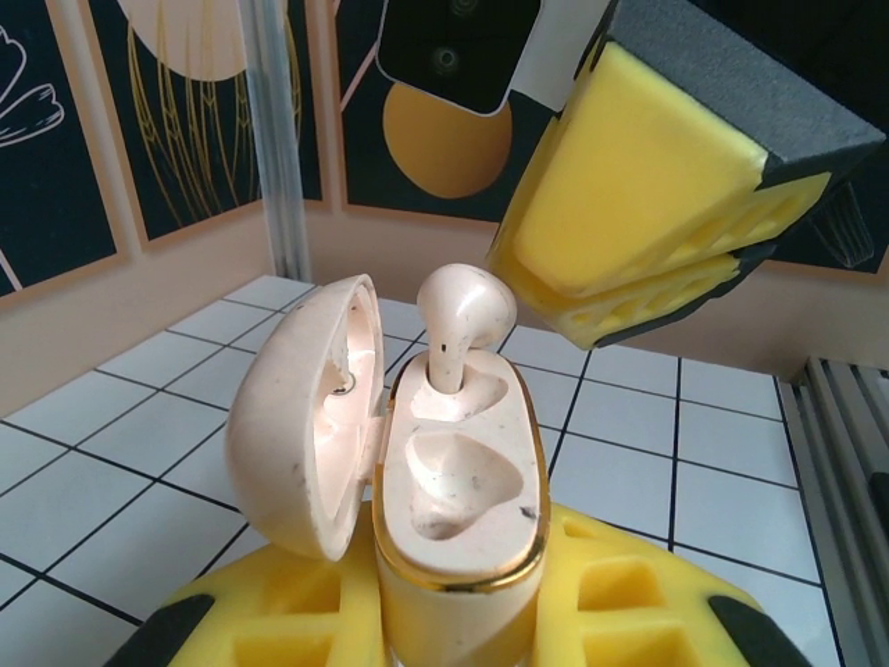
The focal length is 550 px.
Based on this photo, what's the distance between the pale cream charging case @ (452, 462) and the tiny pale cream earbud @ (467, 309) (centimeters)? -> Straight line: 2.6 cm.
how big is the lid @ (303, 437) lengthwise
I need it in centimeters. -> I'd say 4.0 cm.
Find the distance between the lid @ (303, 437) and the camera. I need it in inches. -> Close to 2.5 in.
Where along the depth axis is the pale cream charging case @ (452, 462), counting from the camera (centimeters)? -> Depth: 7.6 cm.
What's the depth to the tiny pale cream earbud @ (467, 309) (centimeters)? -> I'd say 9.0 cm.
